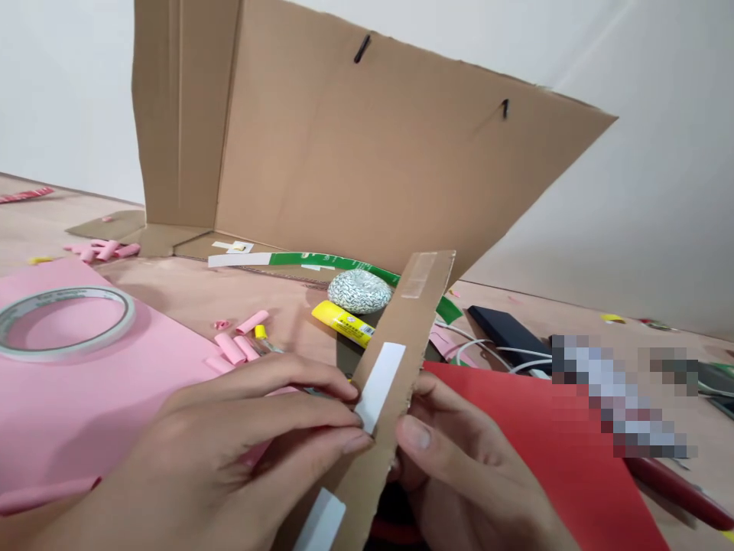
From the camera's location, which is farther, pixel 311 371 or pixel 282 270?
pixel 282 270

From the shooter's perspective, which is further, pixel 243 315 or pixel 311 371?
pixel 243 315

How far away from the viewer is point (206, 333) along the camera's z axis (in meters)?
0.214

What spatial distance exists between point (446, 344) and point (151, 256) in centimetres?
41.5

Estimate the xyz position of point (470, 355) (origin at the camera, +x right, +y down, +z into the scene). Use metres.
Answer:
(0.129, 0.137, 0.342)

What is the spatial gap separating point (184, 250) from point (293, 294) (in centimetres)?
17.5

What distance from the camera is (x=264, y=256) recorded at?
307 millimetres

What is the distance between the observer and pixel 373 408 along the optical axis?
0.470 ft

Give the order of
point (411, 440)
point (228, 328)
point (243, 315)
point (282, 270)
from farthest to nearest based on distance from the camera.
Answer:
1. point (282, 270)
2. point (243, 315)
3. point (228, 328)
4. point (411, 440)

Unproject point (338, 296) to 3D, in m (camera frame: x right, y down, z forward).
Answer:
(-0.036, 0.033, 0.287)

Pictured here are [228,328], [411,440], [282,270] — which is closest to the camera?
[411,440]

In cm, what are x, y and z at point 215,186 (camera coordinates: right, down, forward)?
(-21.5, -16.8, 30.9)

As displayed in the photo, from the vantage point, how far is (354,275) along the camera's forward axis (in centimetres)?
30.5

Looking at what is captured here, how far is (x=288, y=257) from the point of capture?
333mm

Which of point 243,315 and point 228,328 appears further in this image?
point 243,315

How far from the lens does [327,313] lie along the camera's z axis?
0.916 feet

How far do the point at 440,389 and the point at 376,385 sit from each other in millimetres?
47

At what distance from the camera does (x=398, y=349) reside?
0.167 m

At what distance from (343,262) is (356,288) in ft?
0.373

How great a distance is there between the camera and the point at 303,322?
0.903 feet

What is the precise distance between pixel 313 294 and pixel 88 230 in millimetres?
324

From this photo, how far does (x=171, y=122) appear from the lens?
23.6 centimetres

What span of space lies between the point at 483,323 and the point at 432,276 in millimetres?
237
